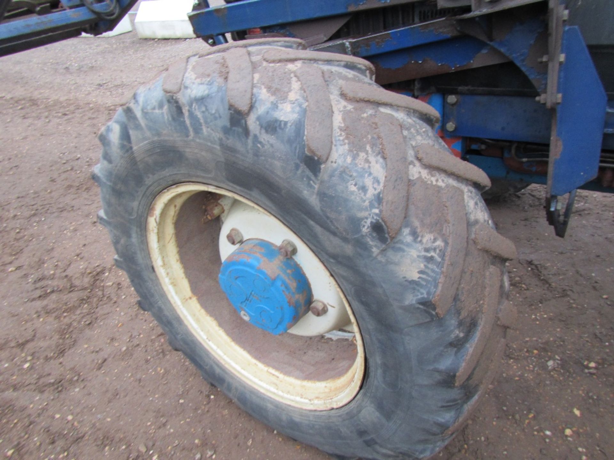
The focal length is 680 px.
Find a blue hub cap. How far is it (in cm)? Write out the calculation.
Position in the image: (266, 286)
Endpoints: (234, 251), (296, 321)
Apparent size = sqrt((296 - 234)^2 + (321 - 251)^2) = 94 px
True size ≈ 20.8 cm
Distance from the camera = focal length * true size / apparent size = 680 * 20.8 / 94 = 150.5 cm
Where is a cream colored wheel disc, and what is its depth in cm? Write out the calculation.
Position in the image: (222, 322)
Endpoints: (152, 205), (340, 405)
Apparent size = sqrt((340 - 152)^2 + (405 - 205)^2) = 274 px
True size ≈ 67.4 cm
Distance from the camera = focal length * true size / apparent size = 680 * 67.4 / 274 = 167.3 cm
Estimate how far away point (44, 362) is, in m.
2.031
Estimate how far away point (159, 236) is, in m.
1.590
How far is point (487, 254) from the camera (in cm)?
127.5
